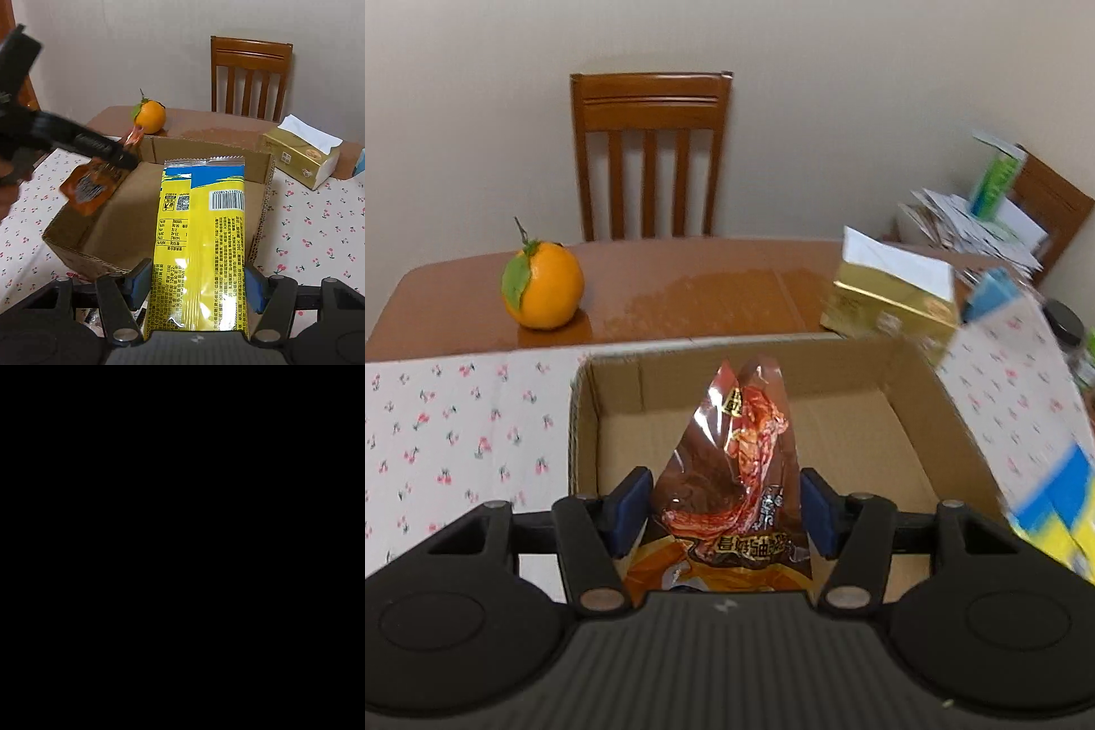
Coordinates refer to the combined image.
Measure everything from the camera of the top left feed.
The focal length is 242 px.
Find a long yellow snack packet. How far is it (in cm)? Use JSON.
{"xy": [202, 246], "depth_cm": 14.0}
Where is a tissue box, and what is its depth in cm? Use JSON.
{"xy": [301, 157], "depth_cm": 38.2}
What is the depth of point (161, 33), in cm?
99.9
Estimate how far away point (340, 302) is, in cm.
7.5
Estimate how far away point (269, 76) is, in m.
0.971
